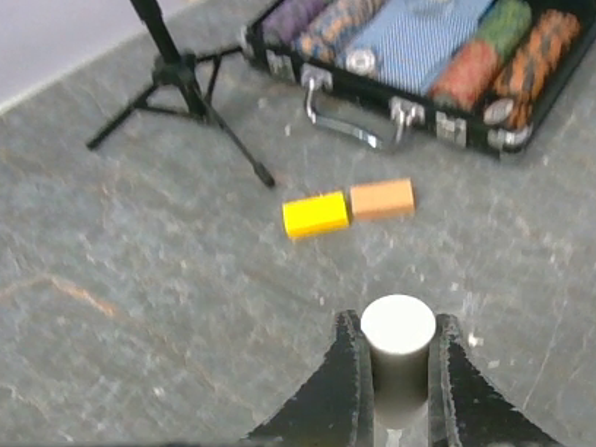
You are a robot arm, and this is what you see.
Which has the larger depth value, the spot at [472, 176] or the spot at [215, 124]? spot at [215, 124]
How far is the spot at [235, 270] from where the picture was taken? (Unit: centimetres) 51.4
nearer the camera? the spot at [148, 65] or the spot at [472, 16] spot at [472, 16]
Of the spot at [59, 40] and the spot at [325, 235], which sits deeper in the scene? spot at [59, 40]
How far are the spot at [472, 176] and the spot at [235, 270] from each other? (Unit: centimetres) 20.8
